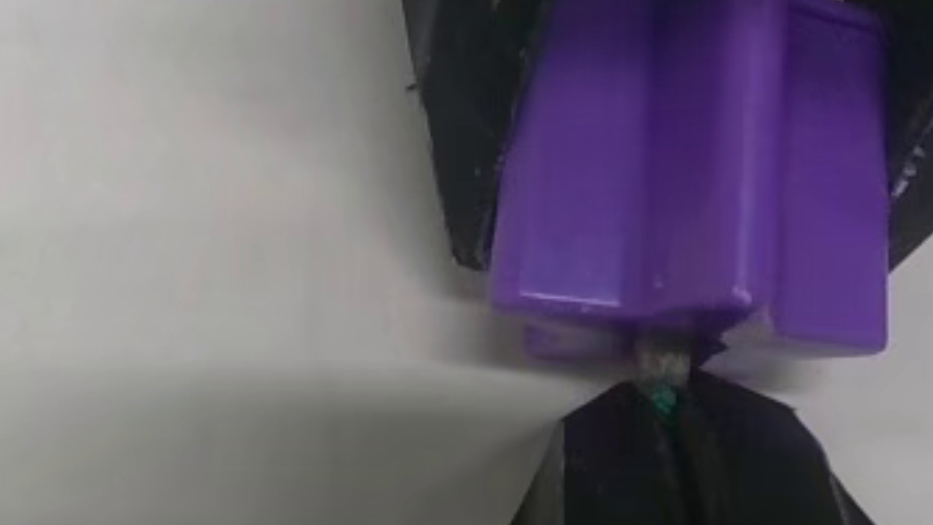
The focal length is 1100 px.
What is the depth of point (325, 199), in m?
0.11
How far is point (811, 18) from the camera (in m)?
0.09
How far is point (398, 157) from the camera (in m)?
0.11
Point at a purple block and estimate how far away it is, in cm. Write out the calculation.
Pixel: (696, 160)
Endpoints: (515, 135), (881, 128)
Apparent span = √((881 - 515)² + (135 - 128)²) = 366 px
True span ≈ 2.9 cm
Depth = focal length × true span / apparent span = 1100 × 2.9 / 366 = 8.7 cm
